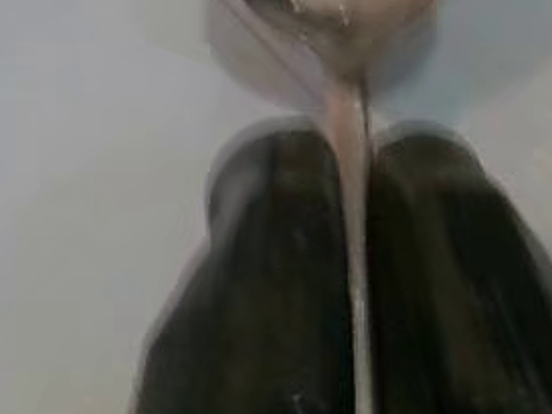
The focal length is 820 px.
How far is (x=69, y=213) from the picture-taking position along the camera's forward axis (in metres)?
0.117

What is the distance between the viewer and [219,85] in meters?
0.128

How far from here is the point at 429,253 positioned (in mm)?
73

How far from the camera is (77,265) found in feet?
0.365

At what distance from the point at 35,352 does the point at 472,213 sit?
2.30 inches

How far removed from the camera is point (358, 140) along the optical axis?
0.413 feet

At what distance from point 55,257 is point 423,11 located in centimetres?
7.0

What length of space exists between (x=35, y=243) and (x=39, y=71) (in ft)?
0.123

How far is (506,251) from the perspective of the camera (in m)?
0.073

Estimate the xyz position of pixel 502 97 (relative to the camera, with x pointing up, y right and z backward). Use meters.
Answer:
(0.017, 0.035, -0.126)

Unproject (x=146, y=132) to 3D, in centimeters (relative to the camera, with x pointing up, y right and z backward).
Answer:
(1.2, -2.0, -12.5)

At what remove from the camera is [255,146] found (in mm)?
120

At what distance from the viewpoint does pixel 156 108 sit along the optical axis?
0.127 m

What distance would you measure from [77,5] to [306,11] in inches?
1.84

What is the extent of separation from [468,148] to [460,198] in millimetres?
41

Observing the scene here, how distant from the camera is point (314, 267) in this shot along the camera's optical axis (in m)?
0.070

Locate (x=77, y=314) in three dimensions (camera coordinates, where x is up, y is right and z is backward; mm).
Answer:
(-14, -25, -107)
